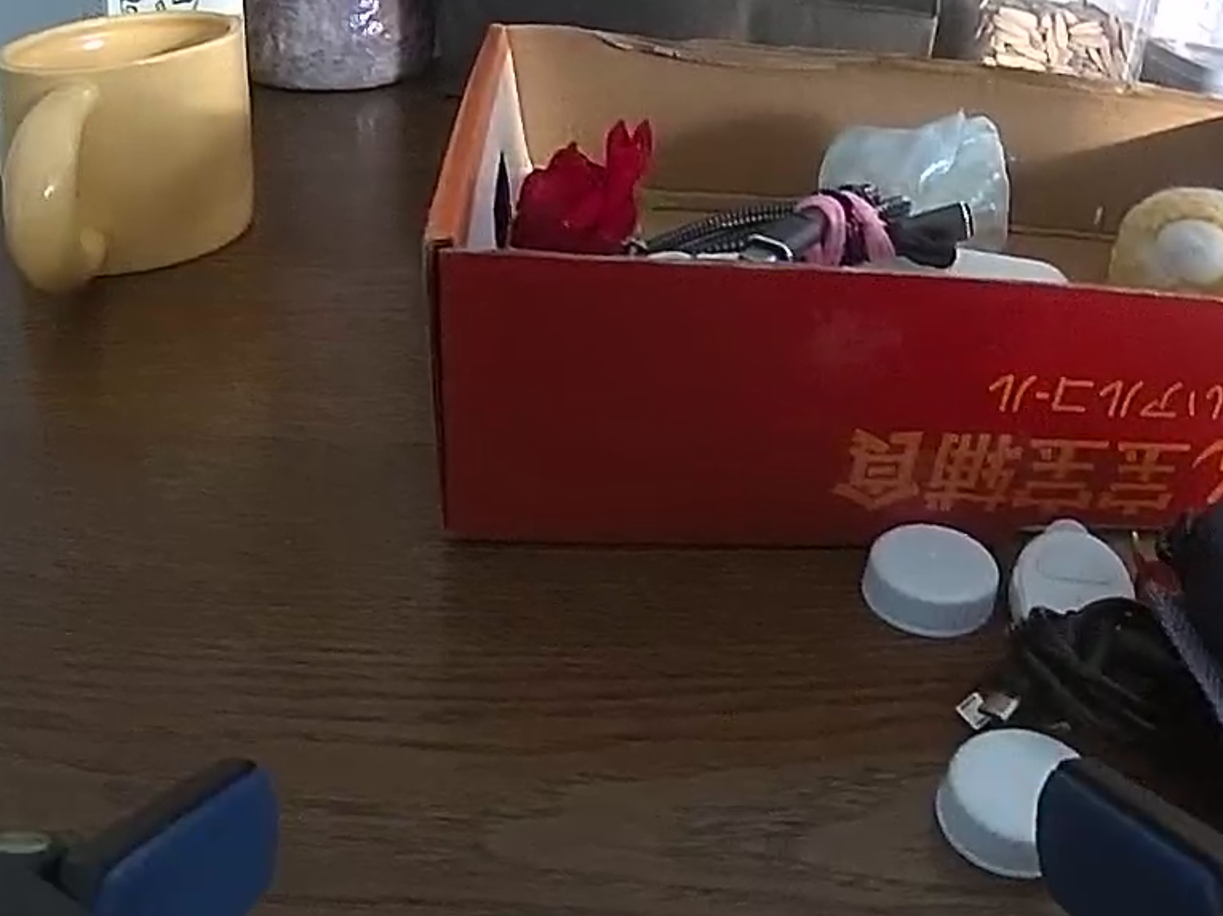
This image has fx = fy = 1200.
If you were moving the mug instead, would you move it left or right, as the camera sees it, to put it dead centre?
Right.
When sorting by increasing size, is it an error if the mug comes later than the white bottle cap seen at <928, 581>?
No.
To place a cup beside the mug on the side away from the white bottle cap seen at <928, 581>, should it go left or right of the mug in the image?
Left.
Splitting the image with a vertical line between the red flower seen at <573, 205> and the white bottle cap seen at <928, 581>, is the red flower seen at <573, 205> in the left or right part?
Left.
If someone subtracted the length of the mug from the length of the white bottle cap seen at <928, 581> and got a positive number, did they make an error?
Yes.
